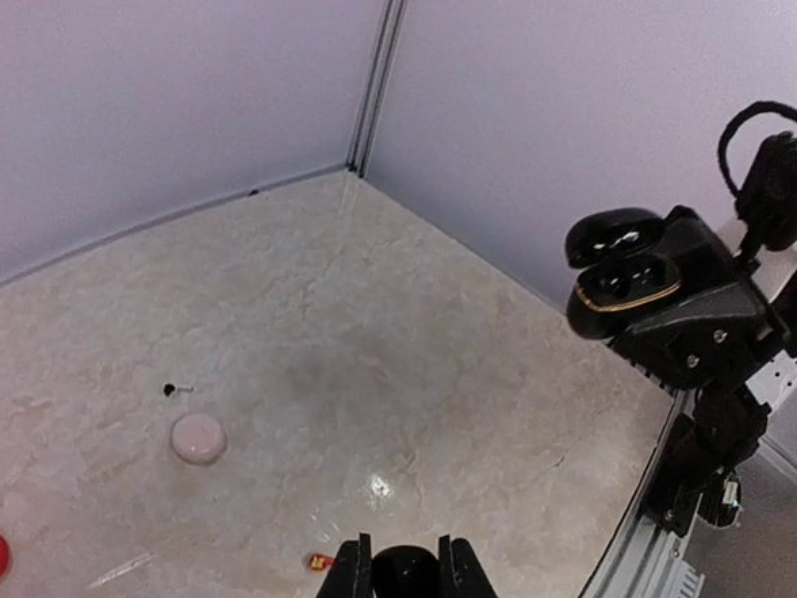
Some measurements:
How far are the fingers' ends from the black earbud seen at column 405, row 590 in mm?
11 mm
